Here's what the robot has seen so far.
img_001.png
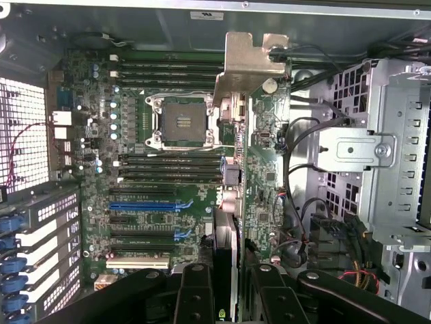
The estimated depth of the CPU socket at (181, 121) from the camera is 36.1 cm.
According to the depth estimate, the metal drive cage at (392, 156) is 29.6 cm from the camera.
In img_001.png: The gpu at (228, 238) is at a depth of 13.8 cm.
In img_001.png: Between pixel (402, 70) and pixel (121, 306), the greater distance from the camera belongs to pixel (402, 70).
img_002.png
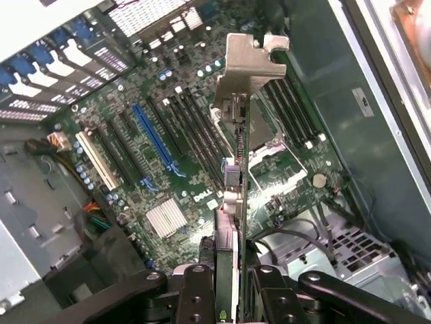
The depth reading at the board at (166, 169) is 36.8 cm.
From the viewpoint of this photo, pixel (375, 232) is 37.7 cm away.
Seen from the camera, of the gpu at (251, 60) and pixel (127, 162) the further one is pixel (127, 162).
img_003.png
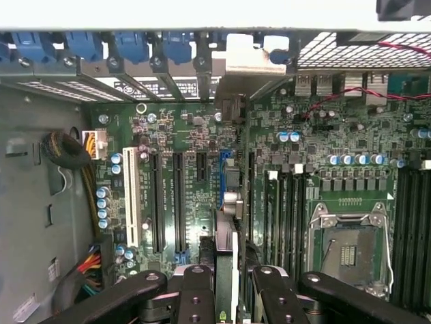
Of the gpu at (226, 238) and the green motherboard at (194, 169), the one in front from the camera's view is the gpu.
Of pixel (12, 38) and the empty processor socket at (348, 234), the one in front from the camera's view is pixel (12, 38).
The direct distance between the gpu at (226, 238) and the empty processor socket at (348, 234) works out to 16.5 cm.
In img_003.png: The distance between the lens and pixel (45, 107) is 17.7 cm.
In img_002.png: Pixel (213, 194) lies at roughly 37.4 cm from the camera.
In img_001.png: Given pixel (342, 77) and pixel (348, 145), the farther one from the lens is pixel (342, 77).
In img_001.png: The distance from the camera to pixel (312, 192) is 39.5 cm.
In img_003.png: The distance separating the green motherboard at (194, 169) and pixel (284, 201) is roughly 8.6 cm.
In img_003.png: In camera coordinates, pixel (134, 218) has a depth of 22.9 cm.
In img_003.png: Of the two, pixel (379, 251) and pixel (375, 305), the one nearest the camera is pixel (375, 305).
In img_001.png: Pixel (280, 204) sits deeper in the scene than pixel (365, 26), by 14.0 cm.
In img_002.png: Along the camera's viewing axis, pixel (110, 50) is 27.4 cm out.
